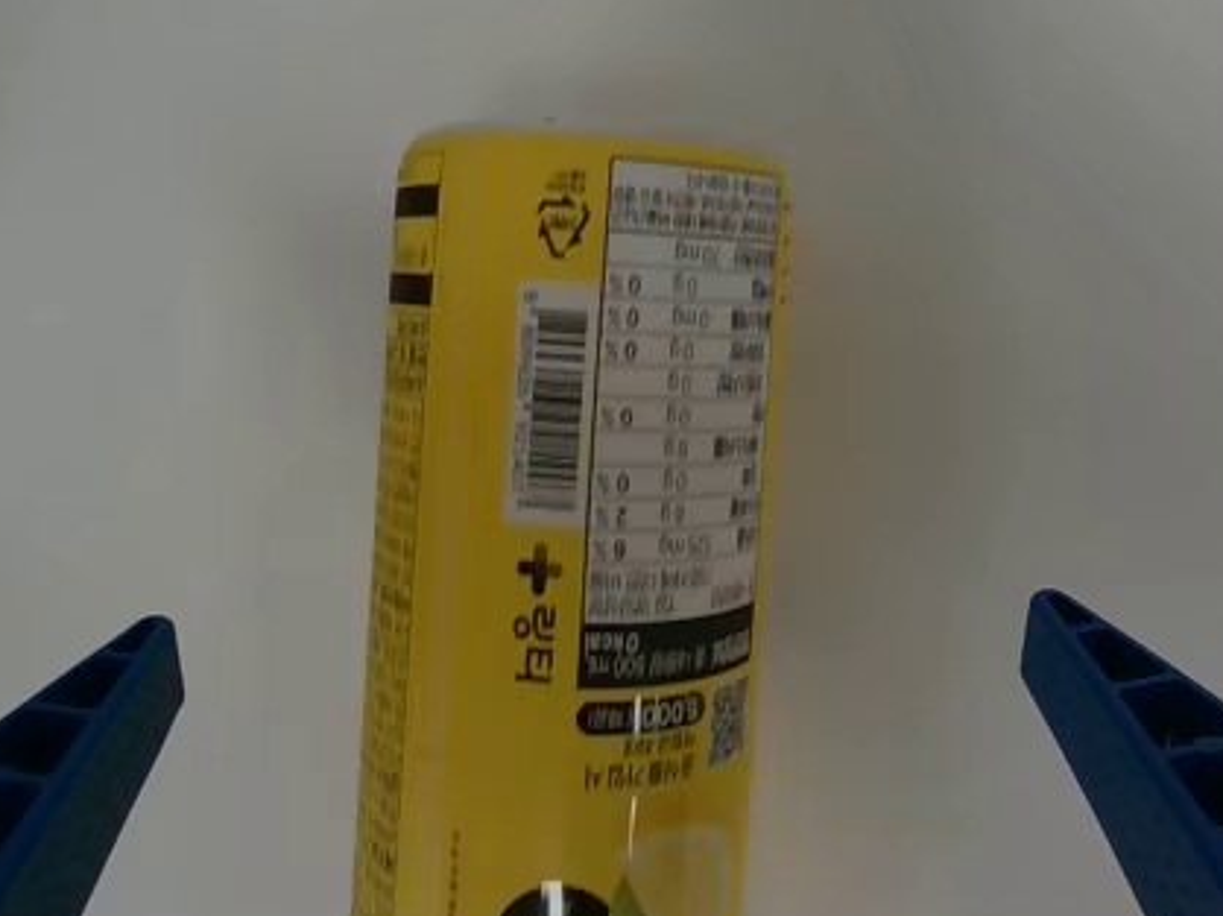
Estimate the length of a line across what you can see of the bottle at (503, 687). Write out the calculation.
Real size: about 5.9 cm
Edges: (368, 678), (753, 704)
Size in pixels = sqrt((753 - 368)^2 + (704 - 678)^2) = 386 px
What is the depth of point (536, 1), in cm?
22.9
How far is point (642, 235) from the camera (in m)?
0.16
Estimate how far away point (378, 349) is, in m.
0.24
